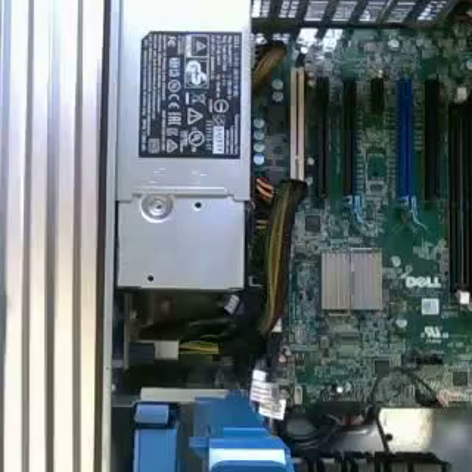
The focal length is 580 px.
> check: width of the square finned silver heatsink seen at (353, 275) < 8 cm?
Yes.
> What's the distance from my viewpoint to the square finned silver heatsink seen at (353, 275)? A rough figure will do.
It's about 16 in away.
